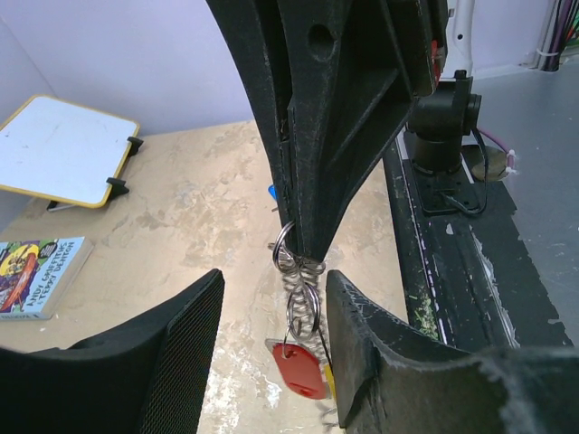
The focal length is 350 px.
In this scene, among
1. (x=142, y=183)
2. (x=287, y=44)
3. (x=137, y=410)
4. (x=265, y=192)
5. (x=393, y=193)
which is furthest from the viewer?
(x=142, y=183)

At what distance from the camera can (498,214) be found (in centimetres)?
44.3

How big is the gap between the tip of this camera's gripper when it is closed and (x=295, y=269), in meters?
0.013

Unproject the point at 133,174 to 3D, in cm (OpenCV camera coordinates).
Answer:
(-32.0, -9.0, 69.9)

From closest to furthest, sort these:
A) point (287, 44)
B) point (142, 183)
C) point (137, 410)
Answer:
point (137, 410)
point (287, 44)
point (142, 183)

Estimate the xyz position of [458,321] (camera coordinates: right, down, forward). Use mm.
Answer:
(172, 106, 365)

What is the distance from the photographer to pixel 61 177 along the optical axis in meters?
0.606

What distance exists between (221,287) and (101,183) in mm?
599

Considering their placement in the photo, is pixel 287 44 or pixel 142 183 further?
pixel 142 183

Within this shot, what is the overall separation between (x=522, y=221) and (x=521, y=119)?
231mm

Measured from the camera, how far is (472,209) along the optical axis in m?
0.454

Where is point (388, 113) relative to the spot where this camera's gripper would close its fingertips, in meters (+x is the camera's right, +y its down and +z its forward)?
(0.048, -0.070, 0.001)

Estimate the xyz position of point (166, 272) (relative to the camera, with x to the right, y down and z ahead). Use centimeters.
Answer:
(-18.1, 7.4, 49.6)

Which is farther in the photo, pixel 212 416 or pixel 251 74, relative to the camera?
pixel 212 416

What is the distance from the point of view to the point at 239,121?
30.17 inches

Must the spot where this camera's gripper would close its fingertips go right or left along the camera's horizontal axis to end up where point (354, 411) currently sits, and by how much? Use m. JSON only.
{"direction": "right", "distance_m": 0.023}

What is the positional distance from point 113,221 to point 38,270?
0.133 meters

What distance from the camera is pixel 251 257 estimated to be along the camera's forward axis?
48.5 centimetres

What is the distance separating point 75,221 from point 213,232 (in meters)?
0.289

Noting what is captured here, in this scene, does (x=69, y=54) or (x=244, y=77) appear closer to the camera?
(x=244, y=77)

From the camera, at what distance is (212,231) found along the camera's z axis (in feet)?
1.764

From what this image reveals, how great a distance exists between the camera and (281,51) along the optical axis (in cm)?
11.3

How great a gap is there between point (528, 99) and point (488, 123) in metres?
0.099

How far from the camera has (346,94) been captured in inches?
5.07

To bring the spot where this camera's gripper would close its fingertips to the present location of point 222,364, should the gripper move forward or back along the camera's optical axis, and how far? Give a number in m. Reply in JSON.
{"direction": "forward", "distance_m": 0.235}

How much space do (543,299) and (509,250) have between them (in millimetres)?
66

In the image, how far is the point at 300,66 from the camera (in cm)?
10.7
